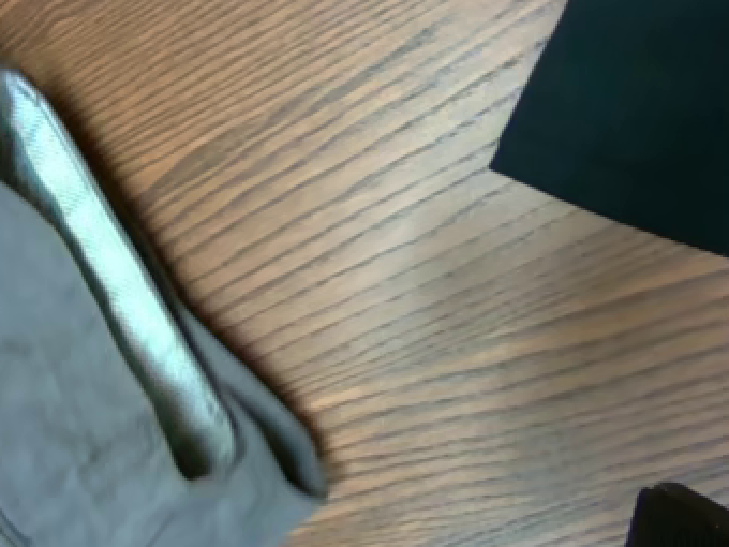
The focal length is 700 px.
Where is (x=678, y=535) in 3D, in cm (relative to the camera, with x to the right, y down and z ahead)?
(3.8, 3.2, 8.8)

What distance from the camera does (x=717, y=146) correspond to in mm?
249

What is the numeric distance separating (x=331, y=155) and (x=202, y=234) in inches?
2.69

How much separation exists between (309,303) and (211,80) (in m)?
0.105

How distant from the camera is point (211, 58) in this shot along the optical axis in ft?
0.958

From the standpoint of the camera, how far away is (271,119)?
0.951 ft

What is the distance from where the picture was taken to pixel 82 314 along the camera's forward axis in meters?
0.289

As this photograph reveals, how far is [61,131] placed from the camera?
0.929ft

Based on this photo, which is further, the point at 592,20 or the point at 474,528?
the point at 474,528

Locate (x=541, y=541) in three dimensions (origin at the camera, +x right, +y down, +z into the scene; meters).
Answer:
(0.070, 0.108, 0.287)

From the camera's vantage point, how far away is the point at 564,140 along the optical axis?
0.859ft

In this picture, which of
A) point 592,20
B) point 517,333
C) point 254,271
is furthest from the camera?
point 254,271

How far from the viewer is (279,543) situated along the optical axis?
12.38 inches

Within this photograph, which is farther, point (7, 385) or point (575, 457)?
point (7, 385)

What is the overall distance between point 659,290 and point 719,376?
1.47 inches

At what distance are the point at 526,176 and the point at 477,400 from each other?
9.0 centimetres

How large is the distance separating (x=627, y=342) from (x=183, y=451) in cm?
18.6

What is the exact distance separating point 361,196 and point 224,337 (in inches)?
3.50

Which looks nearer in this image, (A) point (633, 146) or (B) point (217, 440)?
(A) point (633, 146)

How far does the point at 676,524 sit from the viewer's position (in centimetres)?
8.9

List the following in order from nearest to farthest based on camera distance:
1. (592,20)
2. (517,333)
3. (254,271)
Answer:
(592,20)
(517,333)
(254,271)

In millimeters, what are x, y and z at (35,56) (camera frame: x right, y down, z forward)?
(-154, -102, 311)

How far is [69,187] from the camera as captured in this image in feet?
0.933
